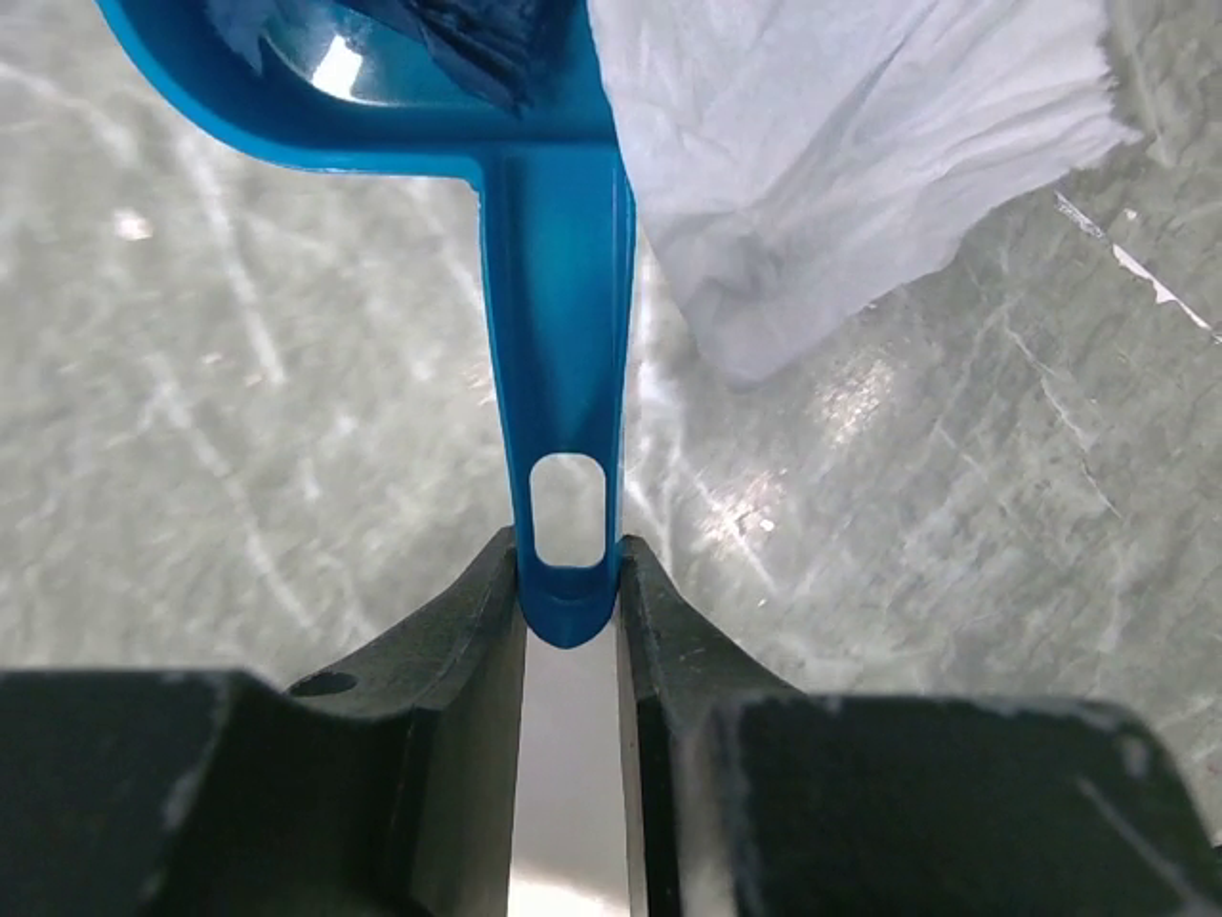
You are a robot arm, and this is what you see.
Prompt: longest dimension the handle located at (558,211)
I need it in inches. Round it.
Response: My estimate is 3 inches.

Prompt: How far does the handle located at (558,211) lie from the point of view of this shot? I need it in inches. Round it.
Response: The handle located at (558,211) sits about 4 inches away.

